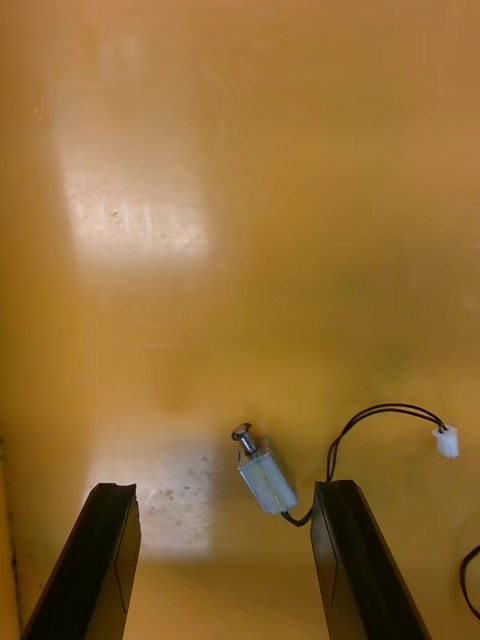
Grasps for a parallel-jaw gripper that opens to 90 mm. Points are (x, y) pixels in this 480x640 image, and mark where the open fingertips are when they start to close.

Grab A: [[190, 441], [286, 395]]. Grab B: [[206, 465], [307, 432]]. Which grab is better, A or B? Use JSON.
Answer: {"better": "B", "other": "slips"}

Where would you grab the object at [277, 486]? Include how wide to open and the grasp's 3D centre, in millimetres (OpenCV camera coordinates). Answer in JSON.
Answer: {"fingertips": [[215, 483], [311, 439]], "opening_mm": 34, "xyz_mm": [10, 48, 125]}

